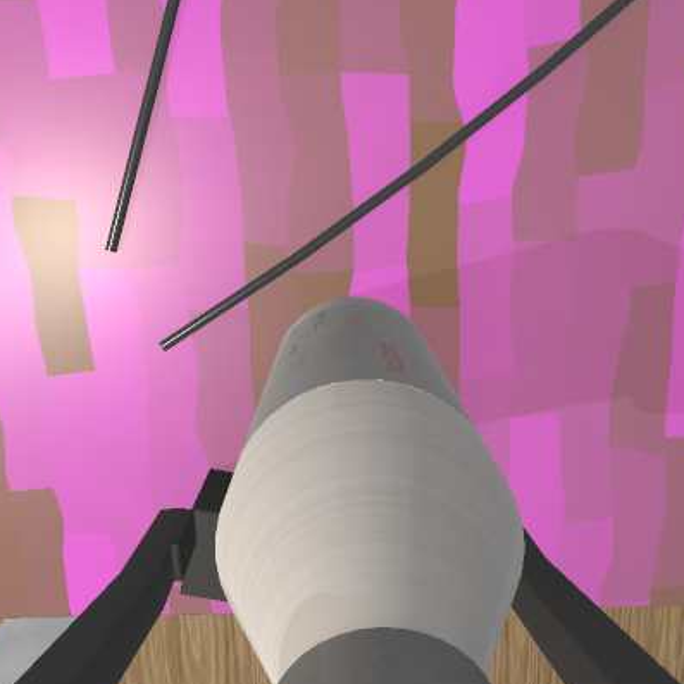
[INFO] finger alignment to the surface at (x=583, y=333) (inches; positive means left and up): [-3.6, +1.4]
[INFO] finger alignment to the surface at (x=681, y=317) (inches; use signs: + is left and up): [-5.0, +1.6]
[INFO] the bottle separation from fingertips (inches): 3.3
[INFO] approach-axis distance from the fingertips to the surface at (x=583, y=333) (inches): 2.9
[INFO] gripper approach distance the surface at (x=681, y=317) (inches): 2.9
